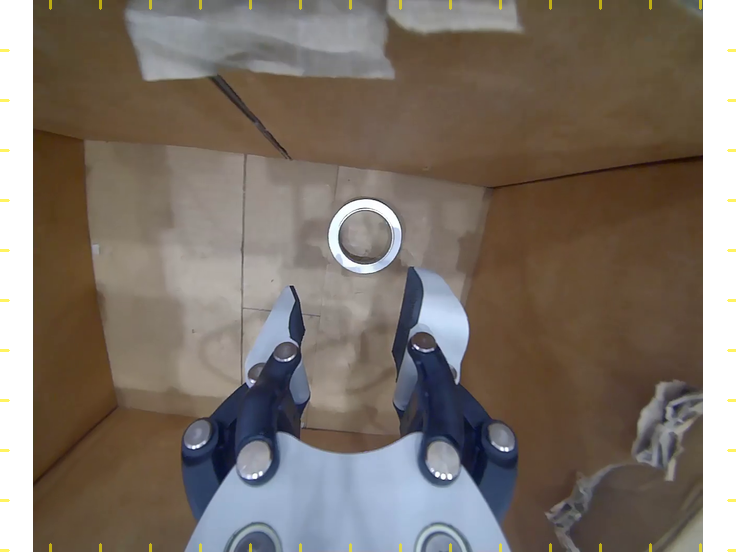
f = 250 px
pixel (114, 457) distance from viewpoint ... 17.7 centimeters
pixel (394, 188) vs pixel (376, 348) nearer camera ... pixel (394, 188)
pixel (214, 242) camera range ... 19.1 centimeters
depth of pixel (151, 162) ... 17.5 centimeters
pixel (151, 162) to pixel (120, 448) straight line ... 21.8 centimeters
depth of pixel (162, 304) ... 20.0 centimeters
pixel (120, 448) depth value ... 18.5 centimeters
